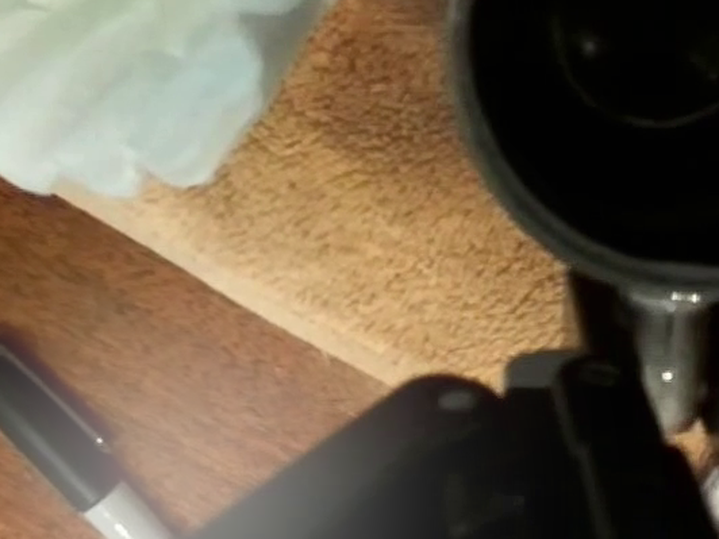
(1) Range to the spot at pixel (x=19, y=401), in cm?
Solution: approx. 25.3 centimetres
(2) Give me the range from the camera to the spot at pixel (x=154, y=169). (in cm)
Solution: approx. 17.9 centimetres
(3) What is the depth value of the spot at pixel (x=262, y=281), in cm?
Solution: approx. 24.0 centimetres
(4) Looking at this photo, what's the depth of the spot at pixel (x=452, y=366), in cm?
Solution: approx. 23.8 centimetres
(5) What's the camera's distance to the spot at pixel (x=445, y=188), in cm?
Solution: approx. 22.6 centimetres
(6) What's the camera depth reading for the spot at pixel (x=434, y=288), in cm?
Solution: approx. 23.4 centimetres
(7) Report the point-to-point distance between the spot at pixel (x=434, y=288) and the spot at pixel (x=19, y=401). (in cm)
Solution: approx. 10.5 centimetres
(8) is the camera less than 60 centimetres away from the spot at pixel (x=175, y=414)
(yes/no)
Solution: yes
